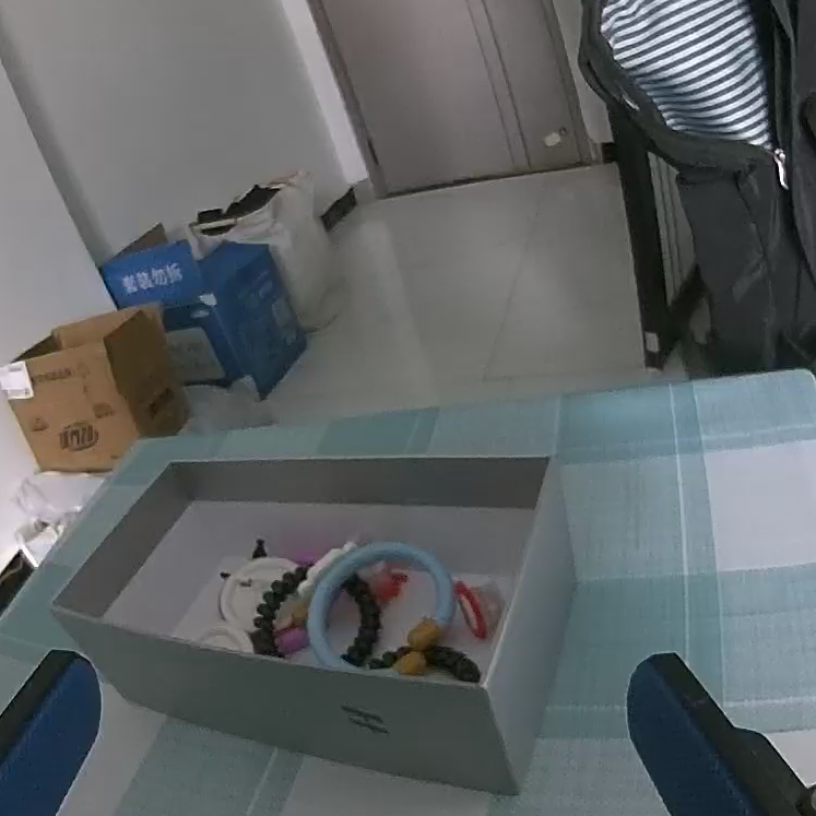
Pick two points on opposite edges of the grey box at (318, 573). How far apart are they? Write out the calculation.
Real size ≈ 11.0 cm
Endpoints: (280, 745), (344, 459)
Apparent size = √((344 - 280)² + (745 - 459)²) = 293 px
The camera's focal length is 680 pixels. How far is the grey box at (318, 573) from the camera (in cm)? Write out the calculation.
Distance = focal length × real size / apparent size = 680 × 11.0 / 293 = 25.5 cm
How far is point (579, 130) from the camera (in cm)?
207.7
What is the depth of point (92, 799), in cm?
23.2
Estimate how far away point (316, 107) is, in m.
2.211
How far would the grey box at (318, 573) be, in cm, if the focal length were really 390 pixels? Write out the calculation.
Distance = focal length × real size / apparent size = 390 × 11.0 / 293 = 14.6 cm
